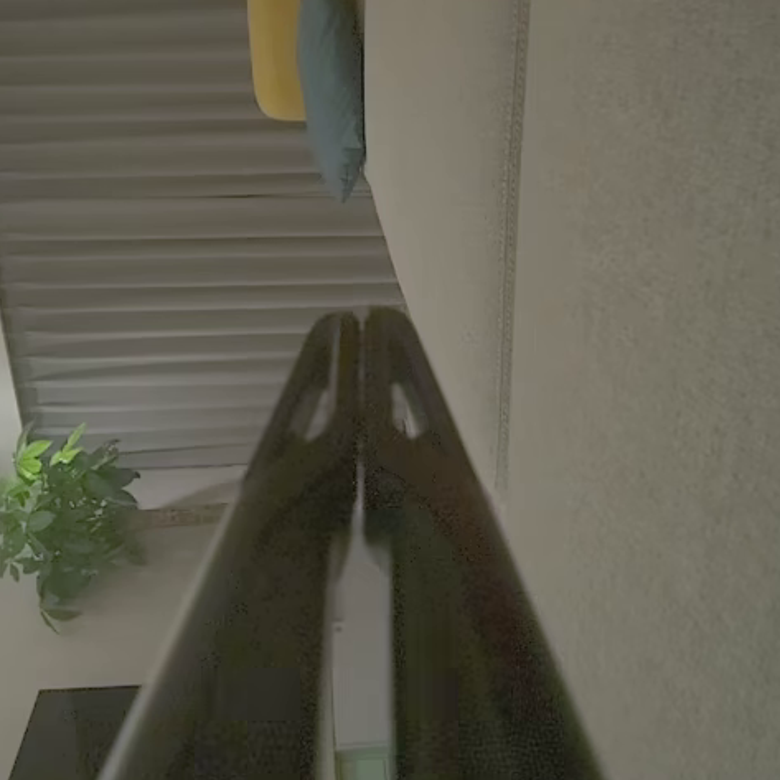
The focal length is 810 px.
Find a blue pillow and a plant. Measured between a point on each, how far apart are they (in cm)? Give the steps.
Blue pillow: at (327, 30), depth ≈ 175.7 cm
Plant: at (63, 508), depth ≈ 354.1 cm
Difference in the image plane ≈ 197.4 cm
Depth difference = 354.1 - 175.7 = 178.4 cm
Straight-line distance = sqrt(difference in the image plane^2 + depth difference^2) = sqrt(197.4^2 + 178.4^2) = 266.1 cm
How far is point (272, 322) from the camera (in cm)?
423.4
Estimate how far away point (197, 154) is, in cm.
390.2
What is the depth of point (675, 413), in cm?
24.3
